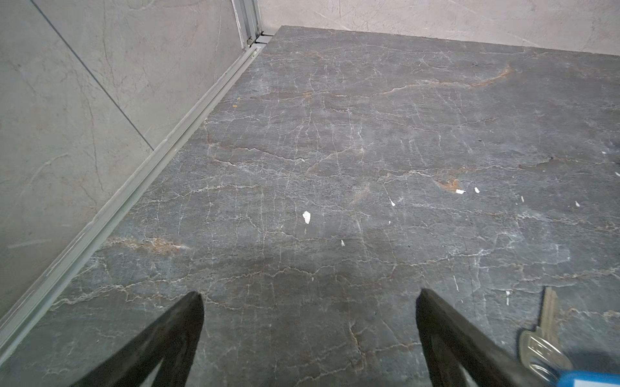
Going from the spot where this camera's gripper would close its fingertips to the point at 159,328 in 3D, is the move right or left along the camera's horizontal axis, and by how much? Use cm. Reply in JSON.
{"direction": "left", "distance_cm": 5.1}

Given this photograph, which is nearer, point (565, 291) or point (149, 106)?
point (565, 291)

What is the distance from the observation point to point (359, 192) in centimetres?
18.7

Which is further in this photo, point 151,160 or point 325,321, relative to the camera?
point 151,160

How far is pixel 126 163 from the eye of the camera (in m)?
0.262

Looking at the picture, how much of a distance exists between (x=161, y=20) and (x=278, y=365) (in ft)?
1.194

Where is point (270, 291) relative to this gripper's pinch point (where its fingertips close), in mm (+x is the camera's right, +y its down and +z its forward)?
(-26, 17, 52)

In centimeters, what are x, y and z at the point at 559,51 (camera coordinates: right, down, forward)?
(34.9, -17.2, 30.1)

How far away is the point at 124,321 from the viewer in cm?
13.9

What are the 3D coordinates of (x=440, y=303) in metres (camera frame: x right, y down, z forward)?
(0.051, 0.044, 0.084)

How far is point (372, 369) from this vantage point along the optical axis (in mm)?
121

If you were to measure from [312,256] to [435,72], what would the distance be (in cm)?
27.8

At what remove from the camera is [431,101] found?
0.251 meters

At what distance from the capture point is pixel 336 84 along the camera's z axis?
280mm

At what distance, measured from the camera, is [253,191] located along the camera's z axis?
0.192m

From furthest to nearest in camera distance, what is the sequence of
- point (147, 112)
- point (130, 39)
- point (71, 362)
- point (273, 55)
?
1. point (273, 55)
2. point (147, 112)
3. point (130, 39)
4. point (71, 362)

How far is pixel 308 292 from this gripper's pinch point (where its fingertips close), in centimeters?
5.3

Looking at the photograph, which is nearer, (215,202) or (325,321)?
(325,321)

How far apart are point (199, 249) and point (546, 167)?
0.988 feet

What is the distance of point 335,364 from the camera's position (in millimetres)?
123

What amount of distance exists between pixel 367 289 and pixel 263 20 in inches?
18.33

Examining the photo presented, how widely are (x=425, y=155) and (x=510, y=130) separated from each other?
9.8 cm

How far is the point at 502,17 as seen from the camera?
0.313m

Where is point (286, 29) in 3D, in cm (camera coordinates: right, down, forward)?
(-4.2, -25.4, 38.2)

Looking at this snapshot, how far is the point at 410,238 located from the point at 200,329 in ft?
0.467

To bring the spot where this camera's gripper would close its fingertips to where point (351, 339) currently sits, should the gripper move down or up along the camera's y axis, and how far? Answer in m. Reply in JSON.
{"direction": "down", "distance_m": 0.036}

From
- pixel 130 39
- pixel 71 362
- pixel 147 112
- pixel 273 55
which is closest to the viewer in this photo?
pixel 71 362
